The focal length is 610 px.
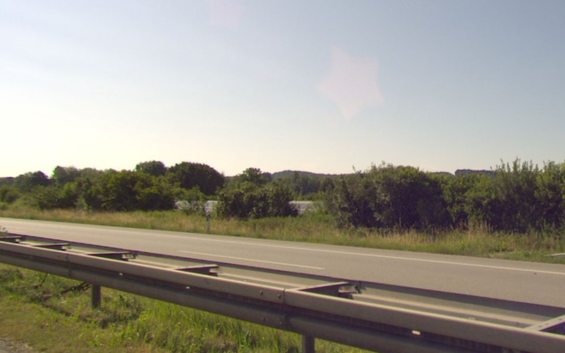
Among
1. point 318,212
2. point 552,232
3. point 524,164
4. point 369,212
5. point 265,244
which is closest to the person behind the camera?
point 265,244

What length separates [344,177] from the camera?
36112 mm

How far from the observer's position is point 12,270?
39.4ft

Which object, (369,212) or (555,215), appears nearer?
(555,215)

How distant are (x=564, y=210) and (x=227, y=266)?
1836cm

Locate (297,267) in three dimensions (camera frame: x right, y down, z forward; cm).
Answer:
(36, 196, 1387)

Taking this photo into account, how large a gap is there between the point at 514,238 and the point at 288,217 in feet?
60.0

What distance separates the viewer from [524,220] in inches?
1057

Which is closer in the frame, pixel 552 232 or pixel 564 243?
pixel 564 243

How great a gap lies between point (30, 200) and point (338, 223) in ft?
185

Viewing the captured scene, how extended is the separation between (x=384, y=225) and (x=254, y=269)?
21.2 meters

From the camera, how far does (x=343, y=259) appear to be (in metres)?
16.3

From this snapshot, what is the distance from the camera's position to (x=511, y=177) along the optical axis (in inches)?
1092

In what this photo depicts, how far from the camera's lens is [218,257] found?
16189mm

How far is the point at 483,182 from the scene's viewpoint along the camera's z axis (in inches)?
1149

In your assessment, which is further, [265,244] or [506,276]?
[265,244]

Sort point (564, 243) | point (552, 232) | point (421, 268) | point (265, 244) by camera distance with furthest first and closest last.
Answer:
1. point (552, 232)
2. point (564, 243)
3. point (265, 244)
4. point (421, 268)

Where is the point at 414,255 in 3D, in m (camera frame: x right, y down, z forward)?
(3.87, 2.28, 17.70)

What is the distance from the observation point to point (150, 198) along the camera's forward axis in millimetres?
55440

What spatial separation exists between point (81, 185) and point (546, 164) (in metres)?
48.7

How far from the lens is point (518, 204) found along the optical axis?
2722cm

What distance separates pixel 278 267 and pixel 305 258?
9.04 ft

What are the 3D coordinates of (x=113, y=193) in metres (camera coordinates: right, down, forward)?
(-14.34, 1.39, 57.01)
